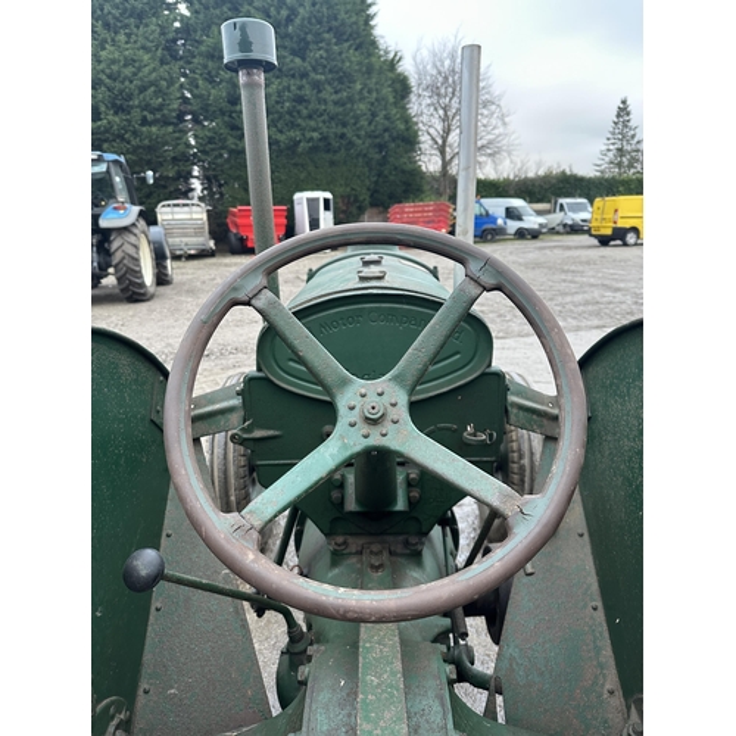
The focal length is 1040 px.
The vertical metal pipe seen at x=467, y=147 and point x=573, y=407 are 1.5 metres apart.
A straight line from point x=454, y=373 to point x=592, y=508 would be 0.5 metres long.
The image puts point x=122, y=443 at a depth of 2.3 metres.
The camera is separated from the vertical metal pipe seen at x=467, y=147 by 3.3 metres.
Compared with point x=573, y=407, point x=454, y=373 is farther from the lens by 0.4 metres.
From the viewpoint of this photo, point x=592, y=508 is 2.5 metres away.
